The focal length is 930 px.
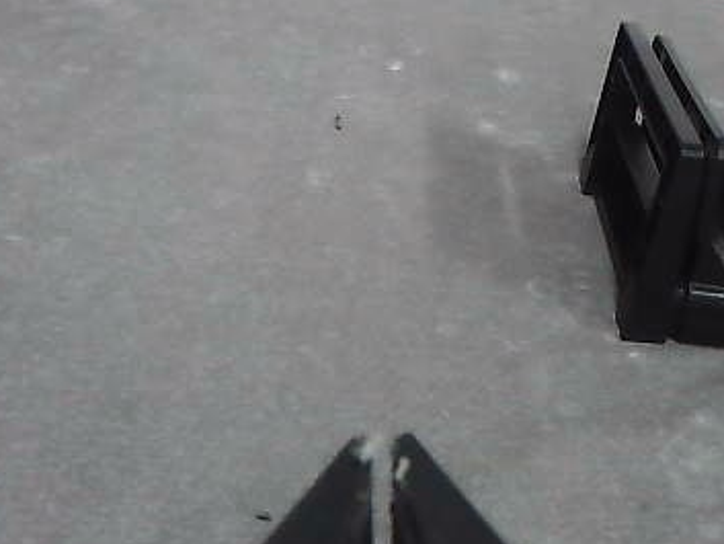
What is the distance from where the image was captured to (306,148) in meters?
0.438

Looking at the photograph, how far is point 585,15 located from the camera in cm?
63.4

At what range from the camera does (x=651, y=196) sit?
33.0 centimetres

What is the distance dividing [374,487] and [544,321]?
0.349 feet

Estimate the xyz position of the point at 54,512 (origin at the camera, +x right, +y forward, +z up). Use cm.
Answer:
(-8.2, 25.5, -6.4)

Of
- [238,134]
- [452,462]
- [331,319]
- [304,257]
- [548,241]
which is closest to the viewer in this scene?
[452,462]

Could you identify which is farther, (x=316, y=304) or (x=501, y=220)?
(x=501, y=220)

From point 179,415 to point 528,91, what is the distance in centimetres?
30.9

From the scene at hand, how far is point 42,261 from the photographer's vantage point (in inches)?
13.68

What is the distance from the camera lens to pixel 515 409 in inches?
11.91

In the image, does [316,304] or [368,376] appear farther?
[316,304]

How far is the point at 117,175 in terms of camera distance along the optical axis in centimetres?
40.3

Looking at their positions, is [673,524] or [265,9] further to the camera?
[265,9]

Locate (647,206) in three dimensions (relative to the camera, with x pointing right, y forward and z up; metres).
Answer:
(0.101, 0.329, 0.023)

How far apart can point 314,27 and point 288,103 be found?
113mm

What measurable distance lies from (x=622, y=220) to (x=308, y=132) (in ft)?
0.531

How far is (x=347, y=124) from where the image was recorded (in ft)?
1.526

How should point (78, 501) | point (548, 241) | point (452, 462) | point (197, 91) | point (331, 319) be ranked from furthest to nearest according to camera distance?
point (197, 91), point (548, 241), point (331, 319), point (452, 462), point (78, 501)

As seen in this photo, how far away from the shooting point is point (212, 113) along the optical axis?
1.511ft

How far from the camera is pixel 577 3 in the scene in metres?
0.654

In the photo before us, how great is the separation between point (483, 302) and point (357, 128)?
0.148 m

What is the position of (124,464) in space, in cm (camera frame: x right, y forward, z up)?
(-6.8, 27.1, -5.5)

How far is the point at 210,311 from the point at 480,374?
3.85 inches
